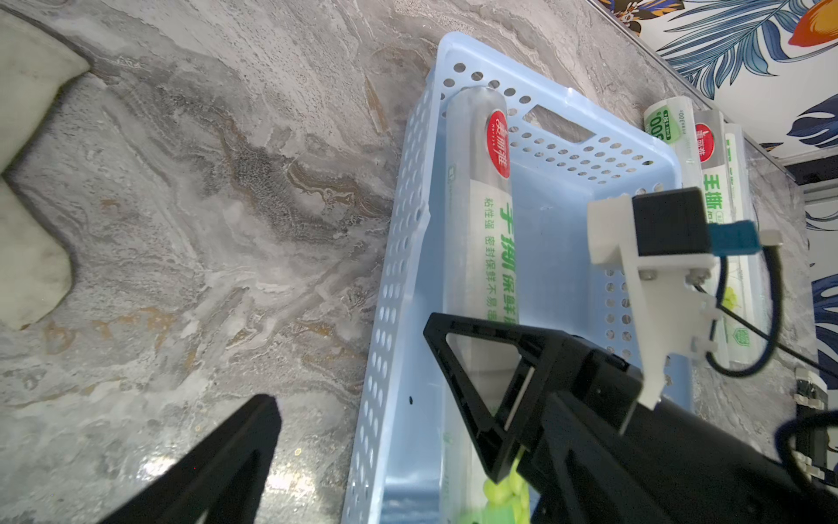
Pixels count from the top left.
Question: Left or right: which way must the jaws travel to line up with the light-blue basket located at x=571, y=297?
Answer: right

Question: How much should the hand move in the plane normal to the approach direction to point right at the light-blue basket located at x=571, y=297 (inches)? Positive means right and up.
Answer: [6.5, -3.6]

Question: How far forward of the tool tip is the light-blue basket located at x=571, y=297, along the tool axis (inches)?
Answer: 7.3

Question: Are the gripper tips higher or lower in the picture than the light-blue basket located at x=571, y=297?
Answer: lower

